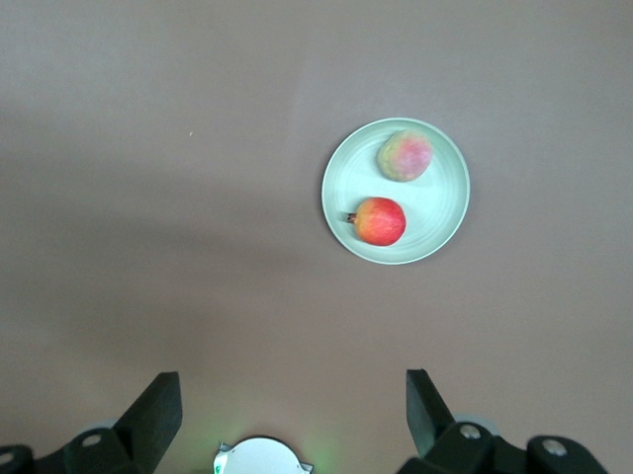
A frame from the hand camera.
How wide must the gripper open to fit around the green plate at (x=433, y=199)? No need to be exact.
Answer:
~0.23 m
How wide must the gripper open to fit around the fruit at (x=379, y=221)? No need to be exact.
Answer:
~0.08 m
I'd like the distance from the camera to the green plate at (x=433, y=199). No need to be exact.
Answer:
~0.61 m
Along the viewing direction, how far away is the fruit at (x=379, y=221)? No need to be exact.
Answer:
~0.56 m
